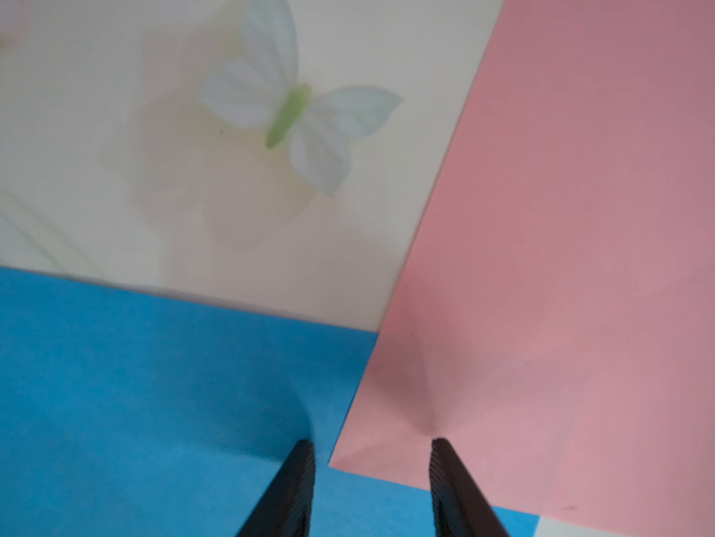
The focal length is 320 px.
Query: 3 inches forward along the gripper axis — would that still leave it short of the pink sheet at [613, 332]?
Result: No.
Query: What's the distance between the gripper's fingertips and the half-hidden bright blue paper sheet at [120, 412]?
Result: 7.3 centimeters.
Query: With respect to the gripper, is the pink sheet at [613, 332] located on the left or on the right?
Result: Right.
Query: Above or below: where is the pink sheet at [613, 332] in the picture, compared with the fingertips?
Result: Above.
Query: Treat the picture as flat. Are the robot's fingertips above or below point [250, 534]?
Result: Above.
